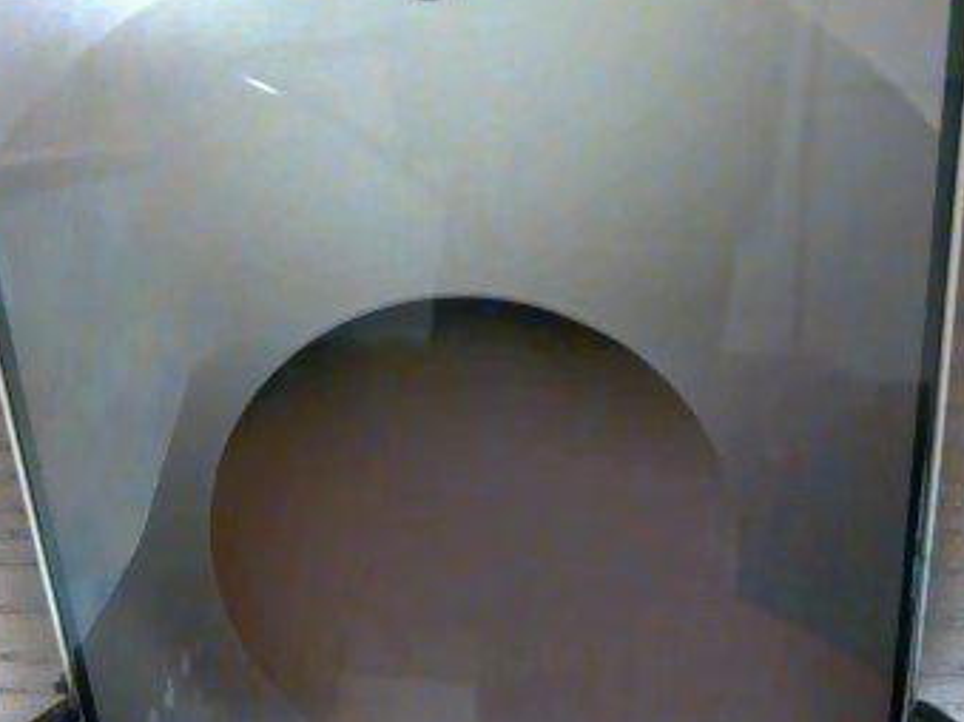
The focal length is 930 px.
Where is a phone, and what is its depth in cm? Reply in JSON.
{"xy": [462, 200], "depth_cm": 7.1}
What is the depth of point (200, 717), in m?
0.086
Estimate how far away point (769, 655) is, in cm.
8.3
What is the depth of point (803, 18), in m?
0.067
